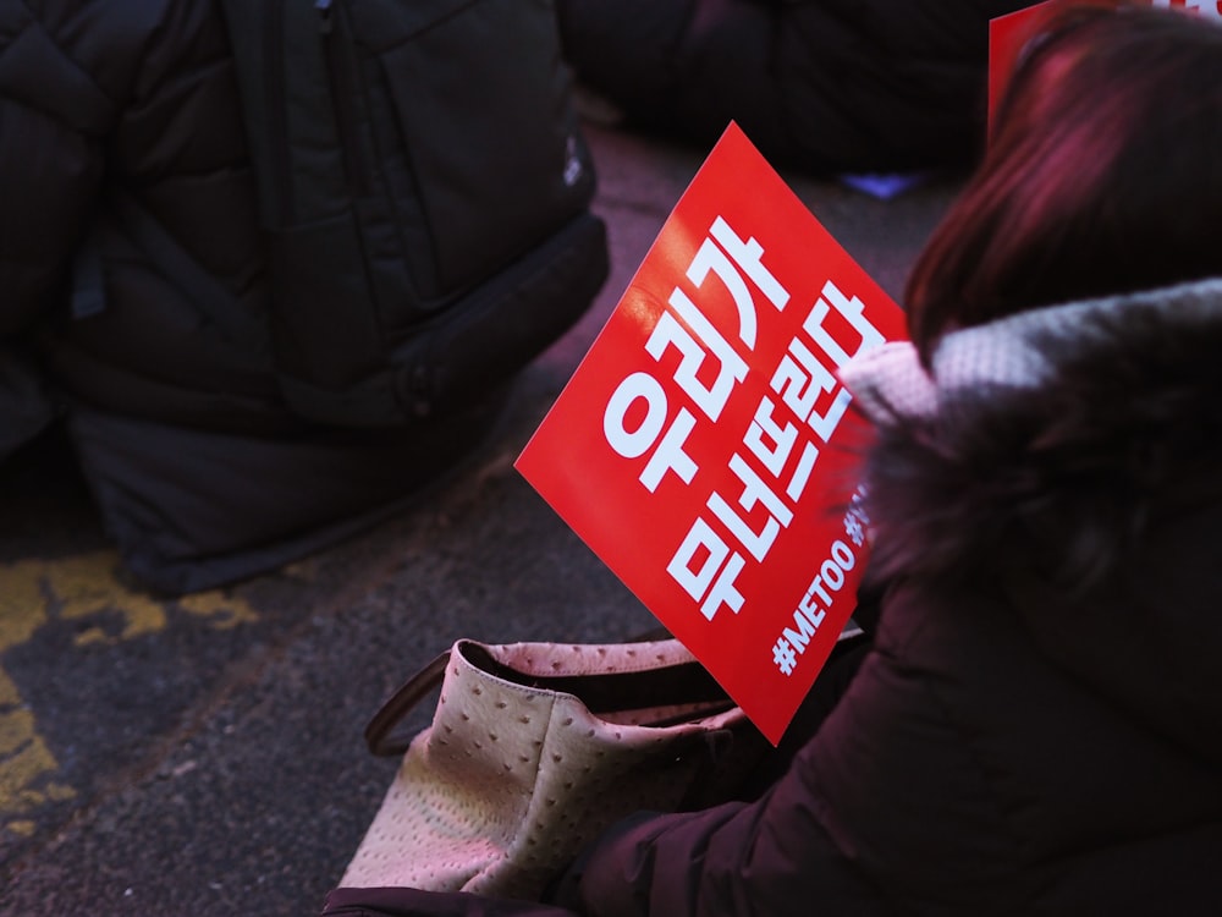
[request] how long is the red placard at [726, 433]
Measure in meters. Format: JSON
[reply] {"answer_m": 0.433}
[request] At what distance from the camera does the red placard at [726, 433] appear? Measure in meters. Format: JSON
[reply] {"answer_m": 1.498}
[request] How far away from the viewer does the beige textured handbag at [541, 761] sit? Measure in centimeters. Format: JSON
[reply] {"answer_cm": 148.2}
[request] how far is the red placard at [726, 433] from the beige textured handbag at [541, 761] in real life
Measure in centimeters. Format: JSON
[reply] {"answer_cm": 27.5}
